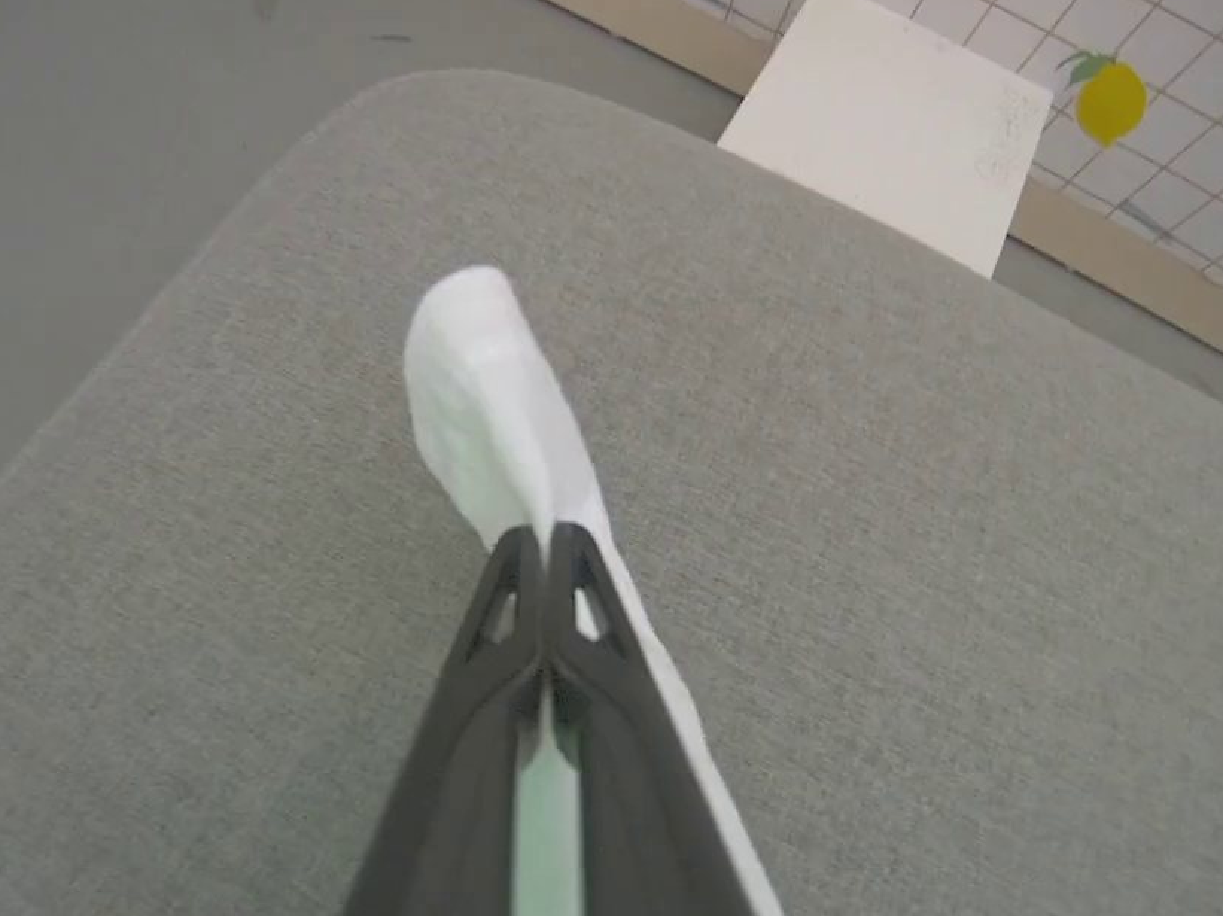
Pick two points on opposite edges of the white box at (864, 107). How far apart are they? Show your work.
Actual size ≈ 22.4 cm
Edge pixels: (767, 59), (1023, 185)
Apparent size = √((1023 - 767)² + (185 - 59)²) = 285 px
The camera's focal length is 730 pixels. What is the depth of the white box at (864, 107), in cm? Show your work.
Distance from the camera = focal length · actual size / apparent size = 730 · 22.4 / 285 = 57.4 cm
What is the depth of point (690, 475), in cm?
22.1
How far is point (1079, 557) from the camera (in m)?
0.216
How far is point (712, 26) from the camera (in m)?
0.707
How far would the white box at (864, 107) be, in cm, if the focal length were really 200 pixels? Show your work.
Distance from the camera = focal length · actual size / apparent size = 200 · 22.4 / 285 = 15.7 cm
